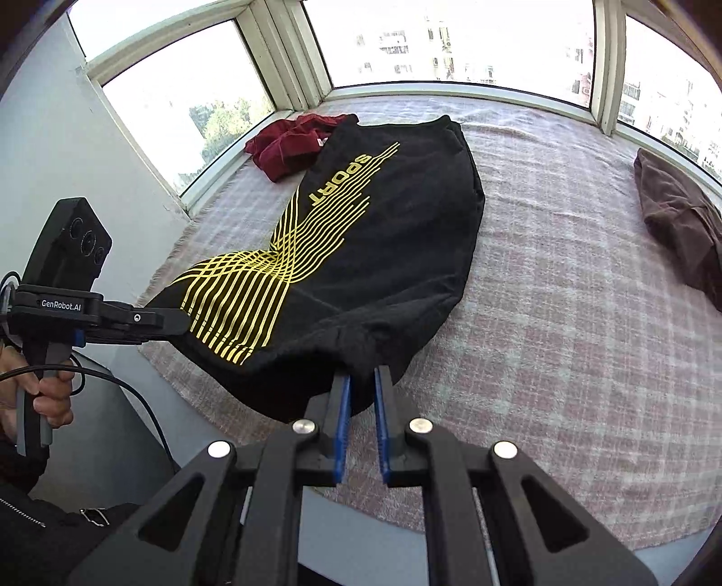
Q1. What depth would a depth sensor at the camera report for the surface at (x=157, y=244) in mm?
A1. ~363 mm

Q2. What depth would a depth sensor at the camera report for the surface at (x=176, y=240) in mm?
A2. ~393 mm

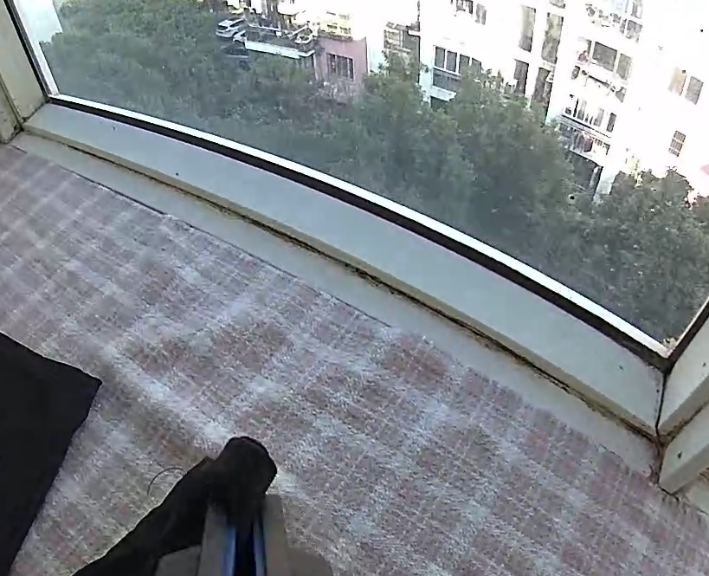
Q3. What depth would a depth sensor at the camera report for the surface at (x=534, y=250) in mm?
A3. ~319 mm

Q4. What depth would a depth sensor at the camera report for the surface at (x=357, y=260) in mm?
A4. ~343 mm

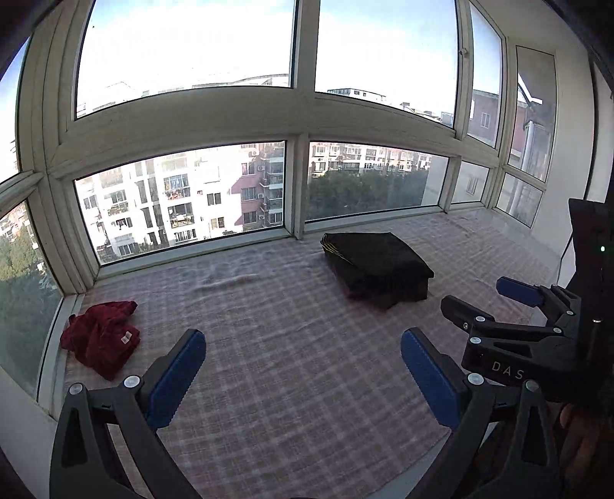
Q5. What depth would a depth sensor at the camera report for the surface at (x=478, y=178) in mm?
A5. ~1236 mm

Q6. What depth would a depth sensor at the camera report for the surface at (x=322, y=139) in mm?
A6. ~612 mm

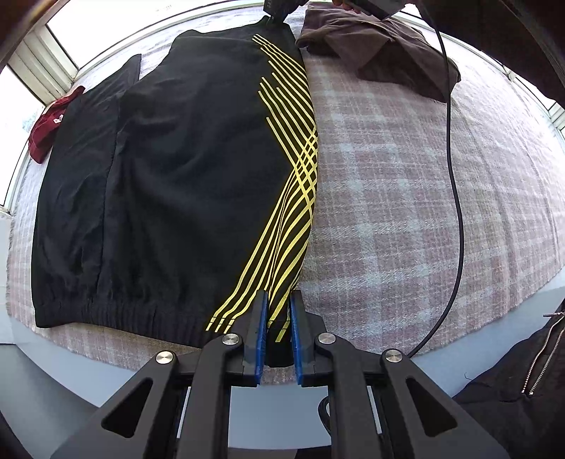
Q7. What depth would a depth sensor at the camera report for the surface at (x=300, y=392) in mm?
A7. ~135 mm

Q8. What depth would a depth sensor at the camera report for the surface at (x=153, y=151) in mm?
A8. ~181 mm

